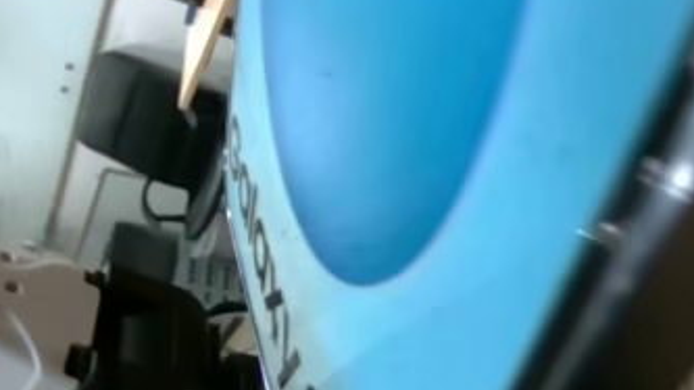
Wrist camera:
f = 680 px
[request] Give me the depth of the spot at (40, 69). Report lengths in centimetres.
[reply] The spot at (40, 69) sits about 266.1 cm away.
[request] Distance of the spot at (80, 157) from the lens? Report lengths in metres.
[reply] The depth is 2.911 m.
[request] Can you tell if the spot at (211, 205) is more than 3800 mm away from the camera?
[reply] No
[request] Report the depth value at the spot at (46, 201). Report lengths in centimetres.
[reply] Its depth is about 304.1 cm.
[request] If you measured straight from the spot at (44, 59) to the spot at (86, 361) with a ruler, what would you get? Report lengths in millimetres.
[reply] 2674 mm or so.
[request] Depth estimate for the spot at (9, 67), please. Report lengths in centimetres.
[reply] I'd estimate 264.8 cm.
